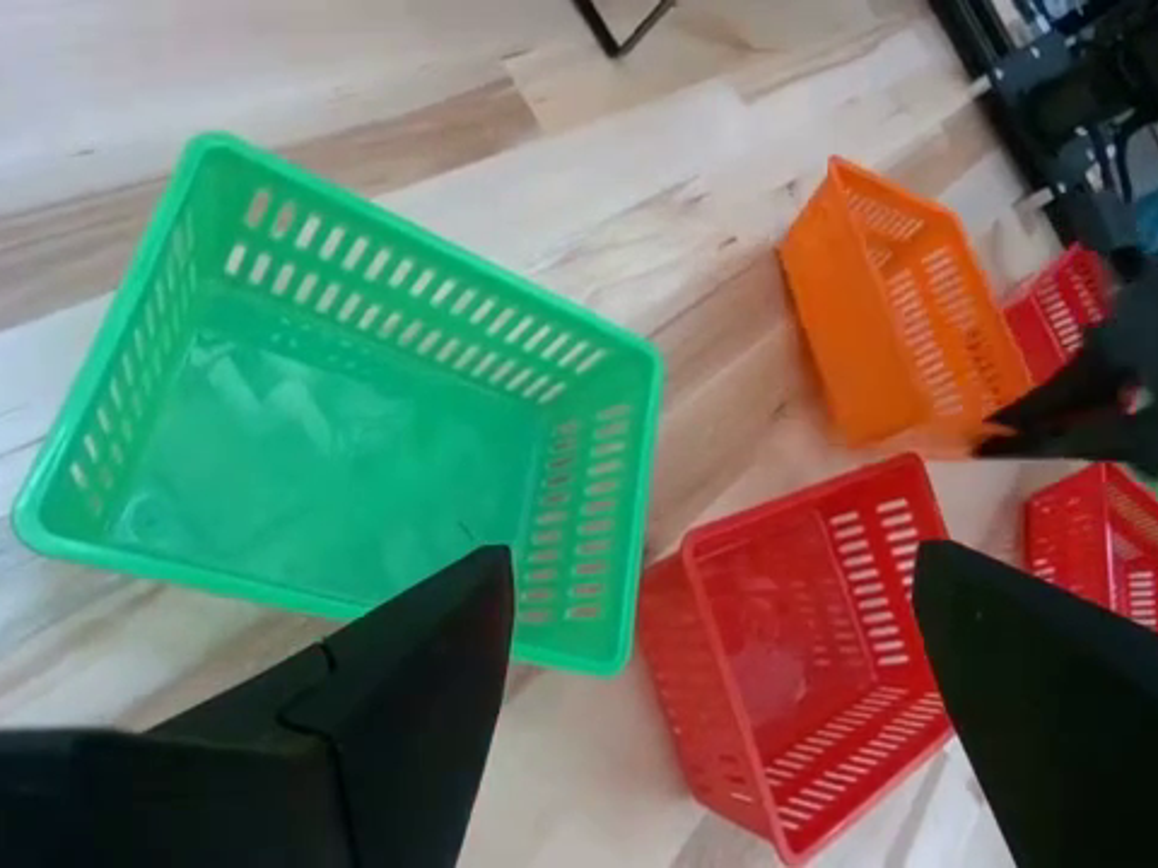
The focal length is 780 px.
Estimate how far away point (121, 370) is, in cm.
18.4
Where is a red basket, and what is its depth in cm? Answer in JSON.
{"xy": [1108, 543], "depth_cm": 47.1}
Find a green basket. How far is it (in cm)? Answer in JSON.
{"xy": [353, 411], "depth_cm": 26.2}
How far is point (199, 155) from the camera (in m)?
0.195
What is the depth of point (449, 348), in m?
0.273
